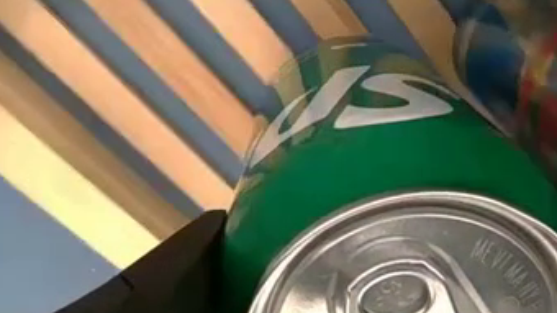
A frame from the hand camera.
So how far away from us is the green Sprite can at pixel (405, 258) in this picture (millimeters)?
Somewhere near 69 mm.
Say which is more distant from the camera: pixel (266, 82) or pixel (477, 246).
Pixel (266, 82), it's more distant.
From where this photo was taken, how far away is pixel (462, 12) (millimeters)?
That's 183 mm.
How far from the camera would you say pixel (430, 276) is (millimeters)?
Pixel (430, 276) sits about 69 mm away.
